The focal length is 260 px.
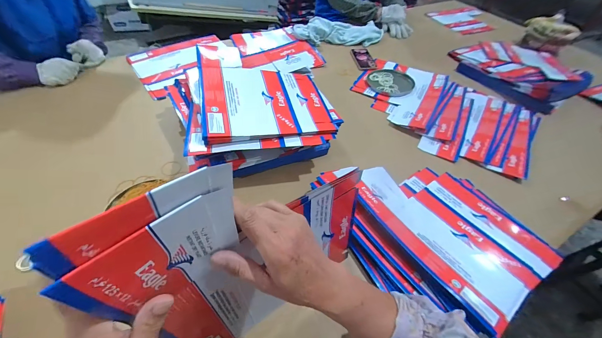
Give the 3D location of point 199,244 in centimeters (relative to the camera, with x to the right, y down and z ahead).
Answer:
(-8.4, 6.3, 21.2)

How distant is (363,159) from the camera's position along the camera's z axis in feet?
2.300

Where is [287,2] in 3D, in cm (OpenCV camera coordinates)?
(-11.8, -146.7, 226.7)

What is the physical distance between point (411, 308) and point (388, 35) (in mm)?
1247

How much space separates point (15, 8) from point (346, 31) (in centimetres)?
108.2

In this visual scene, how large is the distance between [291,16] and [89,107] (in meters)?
2.056

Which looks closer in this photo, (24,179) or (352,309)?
(352,309)

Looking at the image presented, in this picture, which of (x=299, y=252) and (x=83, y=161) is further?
(x=83, y=161)

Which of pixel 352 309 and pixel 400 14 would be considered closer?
pixel 352 309

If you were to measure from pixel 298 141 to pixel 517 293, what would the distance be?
500mm

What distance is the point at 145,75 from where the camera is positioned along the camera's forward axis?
86.1 cm

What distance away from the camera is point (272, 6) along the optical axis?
80.58 inches

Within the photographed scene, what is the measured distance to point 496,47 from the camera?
1.094 metres

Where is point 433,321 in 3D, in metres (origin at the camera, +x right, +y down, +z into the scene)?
(0.155, 0.180, 0.301)

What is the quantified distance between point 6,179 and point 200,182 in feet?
2.620

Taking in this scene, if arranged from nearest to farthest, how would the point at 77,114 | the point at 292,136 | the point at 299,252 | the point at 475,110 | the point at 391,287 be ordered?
1. the point at 299,252
2. the point at 391,287
3. the point at 292,136
4. the point at 77,114
5. the point at 475,110

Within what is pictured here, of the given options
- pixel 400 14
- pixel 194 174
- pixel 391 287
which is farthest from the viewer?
pixel 400 14

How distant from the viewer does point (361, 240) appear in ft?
1.634

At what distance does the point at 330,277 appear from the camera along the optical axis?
0.260m

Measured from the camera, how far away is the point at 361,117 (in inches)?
31.96

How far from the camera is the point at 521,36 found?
46.35 inches

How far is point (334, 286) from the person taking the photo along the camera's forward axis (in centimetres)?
26.0

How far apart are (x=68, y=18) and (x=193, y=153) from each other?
2.689 feet
